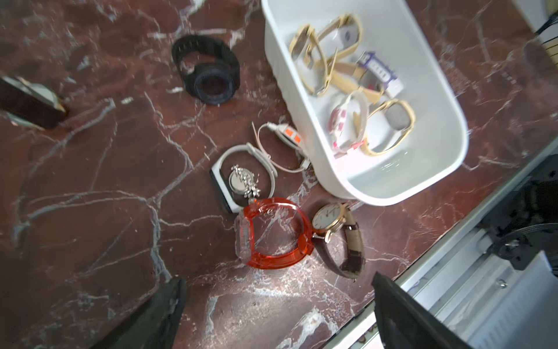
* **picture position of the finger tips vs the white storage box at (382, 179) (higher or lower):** lower
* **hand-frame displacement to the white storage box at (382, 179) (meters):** right 0.121; down 0.021; forward 0.137
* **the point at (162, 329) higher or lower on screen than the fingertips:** lower
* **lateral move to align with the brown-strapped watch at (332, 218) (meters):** right 0.054
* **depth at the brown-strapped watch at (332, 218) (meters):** 0.195
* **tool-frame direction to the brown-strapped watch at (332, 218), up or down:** down
